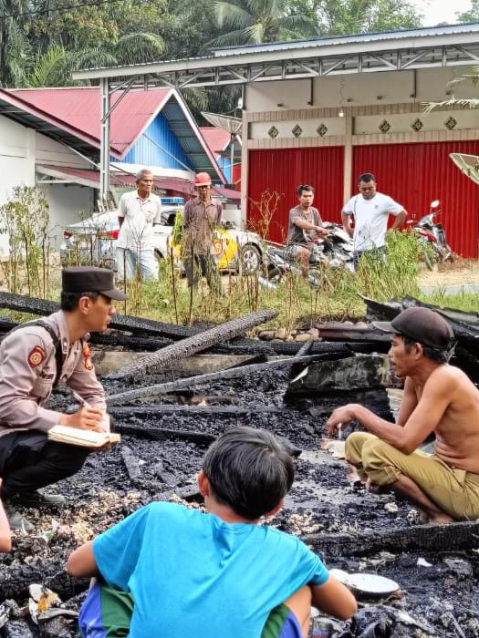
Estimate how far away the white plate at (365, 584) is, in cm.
437.9
